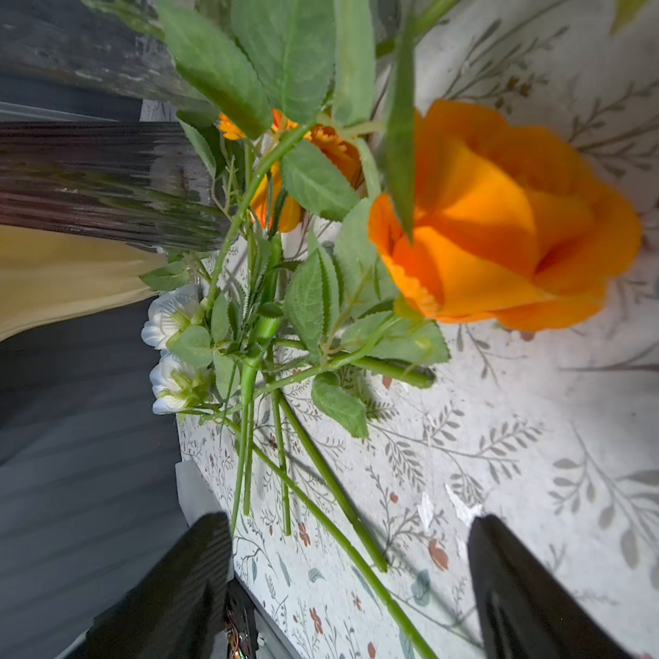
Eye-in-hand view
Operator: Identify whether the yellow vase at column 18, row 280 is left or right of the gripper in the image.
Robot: left
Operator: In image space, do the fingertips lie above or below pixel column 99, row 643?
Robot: above
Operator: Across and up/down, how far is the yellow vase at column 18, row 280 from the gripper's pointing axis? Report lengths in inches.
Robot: left: 13.1 inches; down: 1.6 inches
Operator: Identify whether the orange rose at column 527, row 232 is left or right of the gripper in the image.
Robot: right
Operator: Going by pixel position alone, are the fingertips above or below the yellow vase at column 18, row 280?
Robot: below
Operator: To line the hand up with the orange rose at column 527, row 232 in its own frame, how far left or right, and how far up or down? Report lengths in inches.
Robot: right: 1.5 inches; up: 2.7 inches
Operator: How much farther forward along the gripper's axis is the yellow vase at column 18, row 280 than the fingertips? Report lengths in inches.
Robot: 11.0 inches
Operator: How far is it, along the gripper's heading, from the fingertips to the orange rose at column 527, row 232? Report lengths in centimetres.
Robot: 1.9 centimetres
